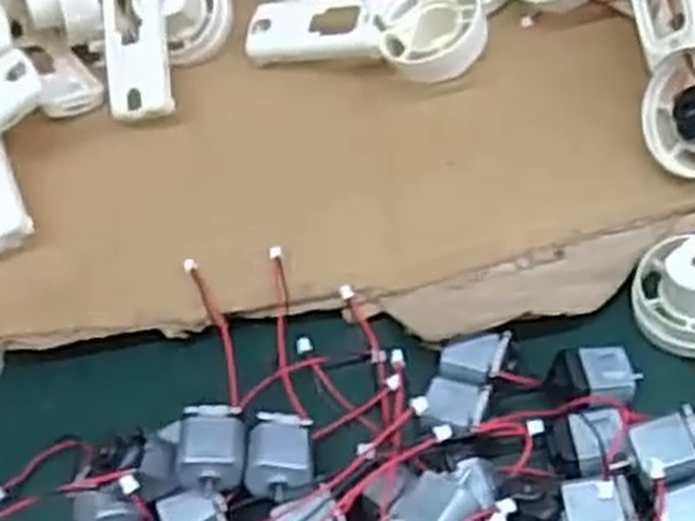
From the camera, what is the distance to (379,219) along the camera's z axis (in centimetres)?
34.3

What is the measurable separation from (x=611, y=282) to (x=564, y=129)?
0.059m

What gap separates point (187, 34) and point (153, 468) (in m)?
0.181

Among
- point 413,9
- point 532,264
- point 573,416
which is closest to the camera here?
point 573,416

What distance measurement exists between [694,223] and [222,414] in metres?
0.165

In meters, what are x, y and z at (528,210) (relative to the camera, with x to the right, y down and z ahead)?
(0.062, -0.017, 0.335)

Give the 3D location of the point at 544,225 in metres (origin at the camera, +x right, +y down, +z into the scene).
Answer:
(0.067, -0.012, 0.331)

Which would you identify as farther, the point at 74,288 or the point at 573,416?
the point at 74,288

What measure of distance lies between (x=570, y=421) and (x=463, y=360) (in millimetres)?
38

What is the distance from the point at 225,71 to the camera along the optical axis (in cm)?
38.9

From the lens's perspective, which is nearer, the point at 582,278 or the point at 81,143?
the point at 582,278

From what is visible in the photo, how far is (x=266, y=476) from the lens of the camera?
28.7cm

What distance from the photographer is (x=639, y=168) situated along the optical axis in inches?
12.92

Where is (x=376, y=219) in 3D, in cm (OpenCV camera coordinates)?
(1.0, -1.4, 34.3)

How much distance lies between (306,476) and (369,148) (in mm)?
127

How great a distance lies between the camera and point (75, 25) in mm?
382

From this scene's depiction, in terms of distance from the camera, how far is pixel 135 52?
0.377m

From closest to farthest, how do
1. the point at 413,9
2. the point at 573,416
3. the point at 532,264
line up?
the point at 573,416
the point at 532,264
the point at 413,9

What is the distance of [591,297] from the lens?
1.055ft

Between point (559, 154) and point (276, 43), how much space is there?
4.60 inches

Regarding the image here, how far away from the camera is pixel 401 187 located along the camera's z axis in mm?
348

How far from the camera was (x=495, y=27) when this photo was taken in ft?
1.228
